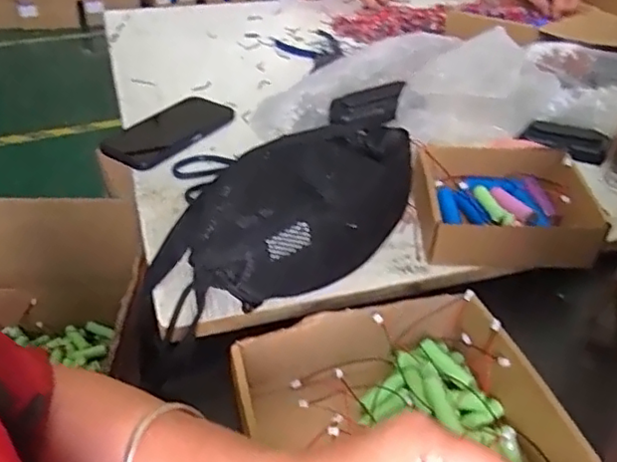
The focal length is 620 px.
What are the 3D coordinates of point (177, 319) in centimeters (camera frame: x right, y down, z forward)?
(-10.8, 7.3, 50.9)

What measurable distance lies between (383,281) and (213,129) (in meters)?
0.339

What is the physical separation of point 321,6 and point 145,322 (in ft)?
2.982

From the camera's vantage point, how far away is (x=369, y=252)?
54.0 cm

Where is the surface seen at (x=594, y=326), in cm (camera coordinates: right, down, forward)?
(26.1, 8.7, 56.2)

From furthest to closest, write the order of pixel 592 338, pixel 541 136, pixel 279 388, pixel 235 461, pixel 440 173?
pixel 541 136 > pixel 440 173 > pixel 592 338 > pixel 279 388 > pixel 235 461

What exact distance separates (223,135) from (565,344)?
18.28 inches

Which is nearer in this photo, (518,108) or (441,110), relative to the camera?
(441,110)

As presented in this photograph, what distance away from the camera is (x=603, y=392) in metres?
0.555

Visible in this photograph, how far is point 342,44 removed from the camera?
3.431 feet

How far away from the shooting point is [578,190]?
0.619 metres

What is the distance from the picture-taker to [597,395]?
55.9 centimetres

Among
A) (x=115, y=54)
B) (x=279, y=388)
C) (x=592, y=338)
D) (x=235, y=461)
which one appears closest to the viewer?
(x=235, y=461)

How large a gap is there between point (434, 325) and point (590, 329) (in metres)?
0.161

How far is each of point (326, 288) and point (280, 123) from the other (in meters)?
0.289

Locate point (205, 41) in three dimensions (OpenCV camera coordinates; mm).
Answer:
(-175, -323, 1049)

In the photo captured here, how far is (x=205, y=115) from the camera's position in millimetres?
812

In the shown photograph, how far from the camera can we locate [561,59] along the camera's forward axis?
87.6 centimetres

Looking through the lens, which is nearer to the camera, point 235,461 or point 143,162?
point 235,461

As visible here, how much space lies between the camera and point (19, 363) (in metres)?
0.345

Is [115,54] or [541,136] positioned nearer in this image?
[541,136]

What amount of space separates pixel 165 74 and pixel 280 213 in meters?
0.491

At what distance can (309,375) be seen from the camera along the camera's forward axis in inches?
19.99
